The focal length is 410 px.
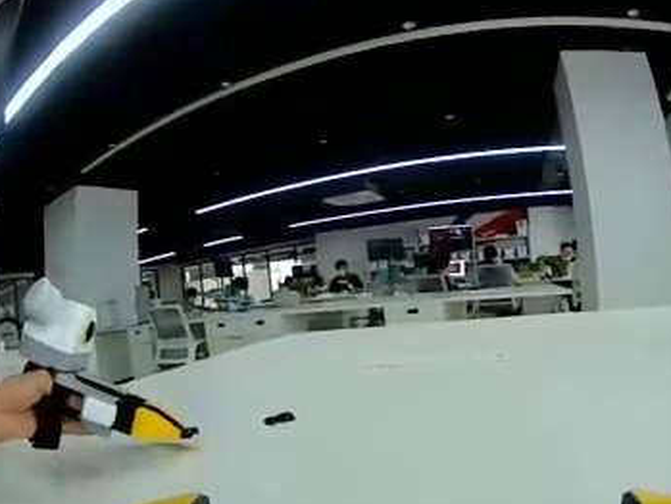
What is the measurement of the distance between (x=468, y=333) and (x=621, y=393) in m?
0.602

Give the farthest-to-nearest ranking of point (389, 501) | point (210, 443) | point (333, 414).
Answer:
1. point (333, 414)
2. point (210, 443)
3. point (389, 501)

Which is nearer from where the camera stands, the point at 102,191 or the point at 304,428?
the point at 304,428

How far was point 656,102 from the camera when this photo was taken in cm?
235.1

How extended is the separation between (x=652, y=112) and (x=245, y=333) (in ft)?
12.356

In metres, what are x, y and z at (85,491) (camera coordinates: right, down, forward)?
(-0.225, 0.180, 0.252)

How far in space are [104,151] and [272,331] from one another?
307.5cm

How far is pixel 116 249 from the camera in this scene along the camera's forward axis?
4598 millimetres

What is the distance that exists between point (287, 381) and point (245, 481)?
14.90 inches

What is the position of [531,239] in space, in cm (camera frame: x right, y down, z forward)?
(240.6, -22.0, 465.4)

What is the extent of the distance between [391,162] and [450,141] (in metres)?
0.777

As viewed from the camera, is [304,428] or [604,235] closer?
[304,428]

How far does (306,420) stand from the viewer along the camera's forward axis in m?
0.449

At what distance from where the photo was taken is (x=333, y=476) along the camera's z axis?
27.2 cm

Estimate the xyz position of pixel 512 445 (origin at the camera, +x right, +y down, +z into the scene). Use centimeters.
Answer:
(14.1, 15.5, 27.9)

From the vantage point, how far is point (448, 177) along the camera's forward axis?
16.660ft

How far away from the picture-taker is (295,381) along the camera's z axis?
648 mm

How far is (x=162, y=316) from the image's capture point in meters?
3.524

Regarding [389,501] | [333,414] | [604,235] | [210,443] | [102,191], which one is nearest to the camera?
[389,501]

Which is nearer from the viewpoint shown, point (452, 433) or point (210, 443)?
point (452, 433)

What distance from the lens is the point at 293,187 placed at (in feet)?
17.503

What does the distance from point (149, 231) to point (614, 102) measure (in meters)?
6.092

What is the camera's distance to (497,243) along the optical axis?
4790mm
